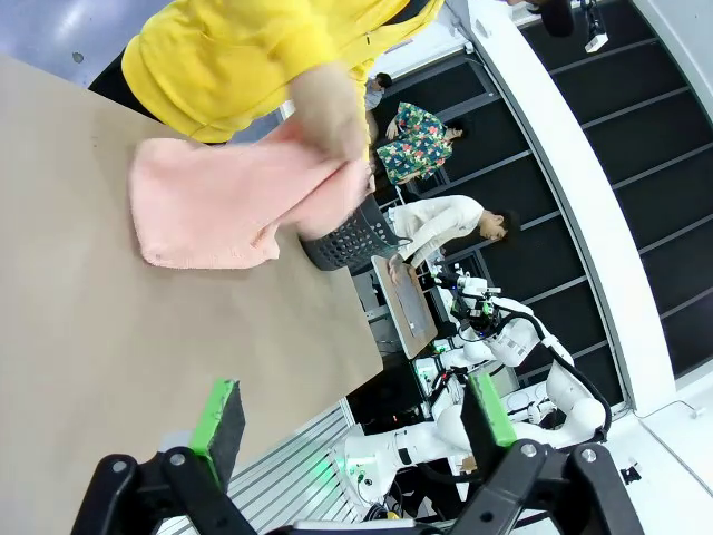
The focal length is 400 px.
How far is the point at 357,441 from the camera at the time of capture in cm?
109.1

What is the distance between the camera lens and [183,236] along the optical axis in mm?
570

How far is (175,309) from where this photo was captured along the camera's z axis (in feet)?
1.75

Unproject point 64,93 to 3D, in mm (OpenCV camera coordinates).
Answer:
(-417, -259, 429)

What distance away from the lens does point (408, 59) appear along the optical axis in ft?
16.48

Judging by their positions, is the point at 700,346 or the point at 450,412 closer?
the point at 450,412

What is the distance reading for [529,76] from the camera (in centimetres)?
439.0

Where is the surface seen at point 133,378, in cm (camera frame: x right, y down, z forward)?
(-26.2, 12.2, 41.7)

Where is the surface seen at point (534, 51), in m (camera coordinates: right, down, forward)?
(2.319, -2.891, 4.351)

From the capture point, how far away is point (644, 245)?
3907mm

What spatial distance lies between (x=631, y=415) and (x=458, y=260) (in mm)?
3021

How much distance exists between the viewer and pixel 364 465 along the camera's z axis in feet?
3.39

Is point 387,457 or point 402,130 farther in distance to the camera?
point 402,130

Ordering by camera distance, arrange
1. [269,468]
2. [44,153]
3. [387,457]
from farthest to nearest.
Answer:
[387,457], [269,468], [44,153]

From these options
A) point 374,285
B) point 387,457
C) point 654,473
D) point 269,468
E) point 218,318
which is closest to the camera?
point 218,318

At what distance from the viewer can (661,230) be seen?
12.548ft

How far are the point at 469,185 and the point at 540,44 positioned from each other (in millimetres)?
2209

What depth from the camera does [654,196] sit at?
12.614ft

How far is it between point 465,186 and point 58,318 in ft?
16.63

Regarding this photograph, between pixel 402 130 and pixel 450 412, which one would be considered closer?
pixel 450 412

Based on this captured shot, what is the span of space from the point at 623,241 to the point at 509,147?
6.085ft

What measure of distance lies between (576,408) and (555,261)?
427.1 cm

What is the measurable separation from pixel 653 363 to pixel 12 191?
534.3 cm
